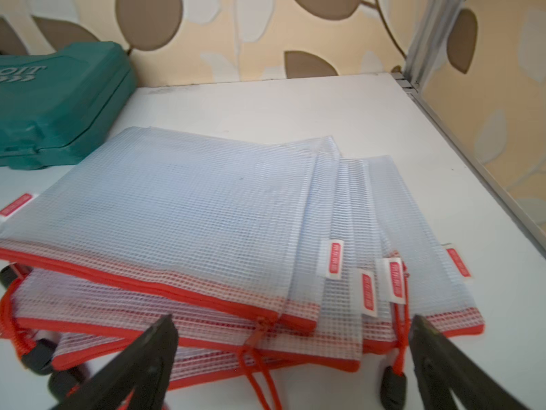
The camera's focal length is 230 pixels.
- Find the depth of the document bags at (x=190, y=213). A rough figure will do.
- ~217 mm
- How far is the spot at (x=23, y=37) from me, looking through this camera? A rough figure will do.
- ~359 mm
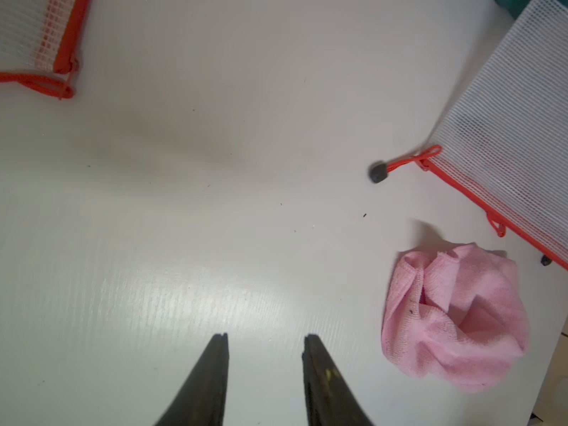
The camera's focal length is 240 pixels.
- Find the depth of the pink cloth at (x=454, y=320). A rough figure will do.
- ~300 mm
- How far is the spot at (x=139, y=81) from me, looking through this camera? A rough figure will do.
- ~138 mm
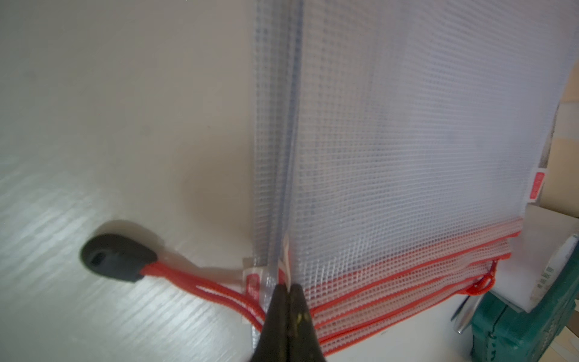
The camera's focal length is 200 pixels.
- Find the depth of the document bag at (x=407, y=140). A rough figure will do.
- ~107 mm
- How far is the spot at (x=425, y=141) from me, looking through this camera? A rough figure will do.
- ~113 mm
